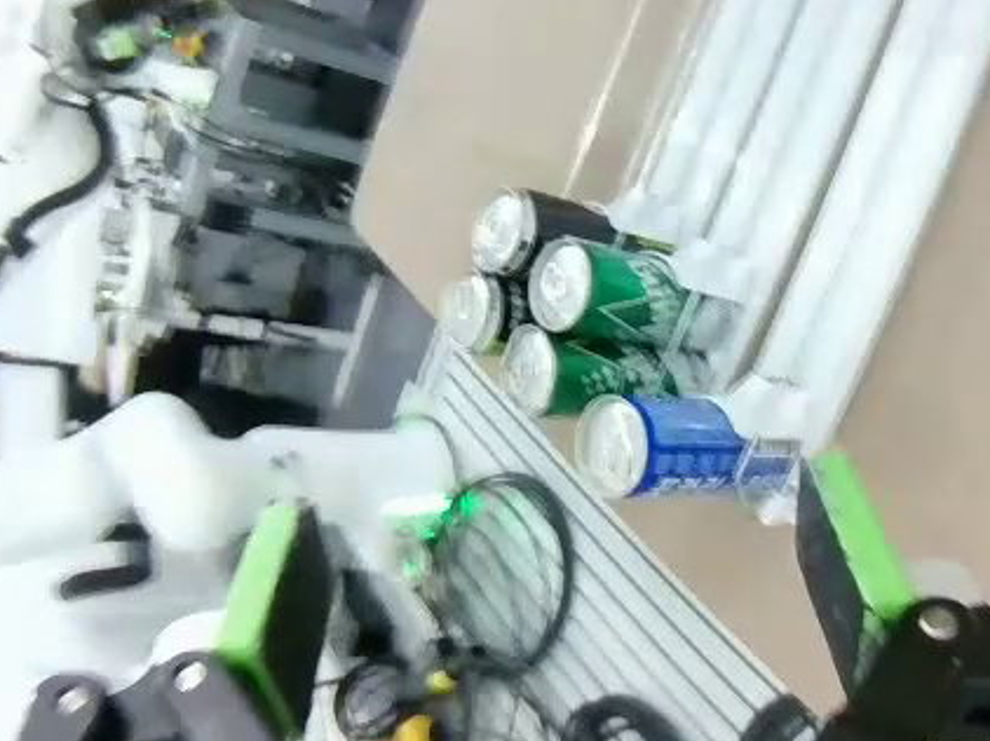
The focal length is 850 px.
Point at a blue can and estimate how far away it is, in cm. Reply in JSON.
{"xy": [639, 444], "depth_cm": 41.1}
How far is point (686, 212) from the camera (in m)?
0.596
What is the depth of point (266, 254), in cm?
326.9
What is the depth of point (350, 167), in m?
2.710
